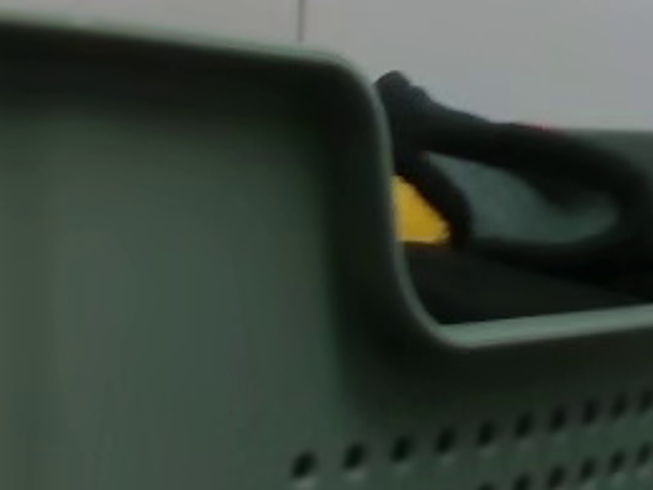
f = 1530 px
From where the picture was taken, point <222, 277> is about 7.9in away.
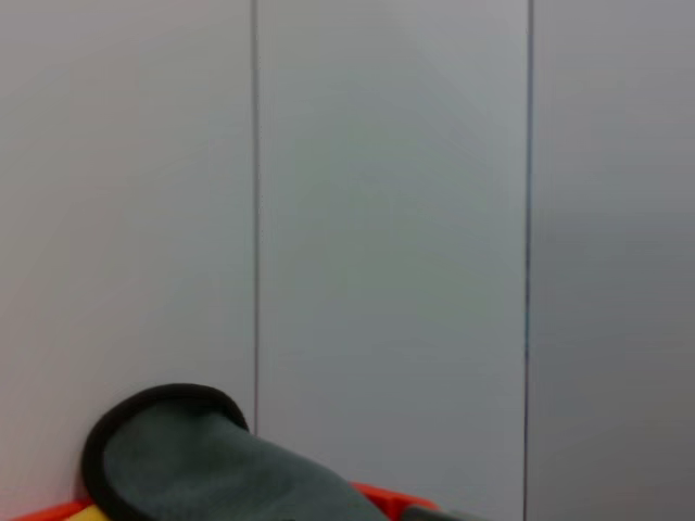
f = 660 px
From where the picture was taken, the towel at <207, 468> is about 12.6in away.
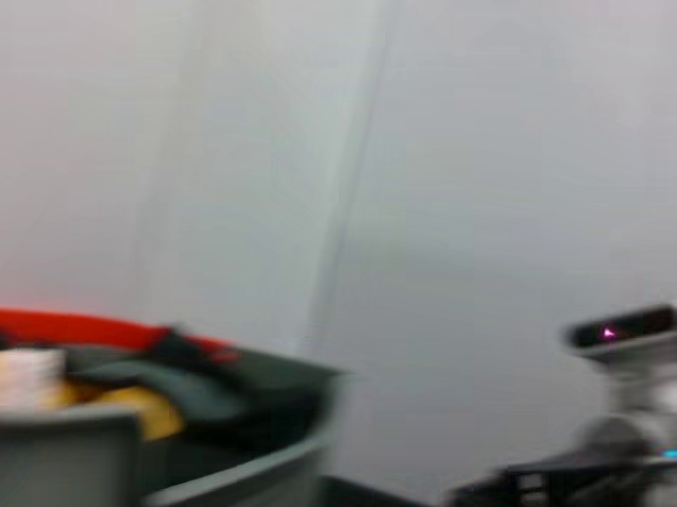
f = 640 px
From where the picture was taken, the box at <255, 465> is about 13.0in away.
